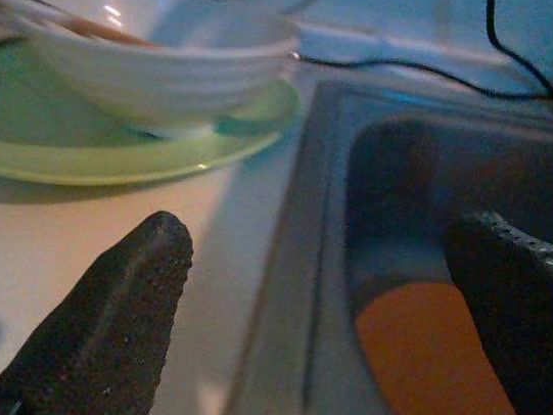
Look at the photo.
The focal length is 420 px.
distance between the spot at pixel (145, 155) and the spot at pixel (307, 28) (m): 0.270
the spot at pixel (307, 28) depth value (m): 0.424
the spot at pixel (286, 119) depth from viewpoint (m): 0.280
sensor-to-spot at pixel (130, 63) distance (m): 0.193
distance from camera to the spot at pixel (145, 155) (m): 0.230
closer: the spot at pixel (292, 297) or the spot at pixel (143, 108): spot at pixel (292, 297)
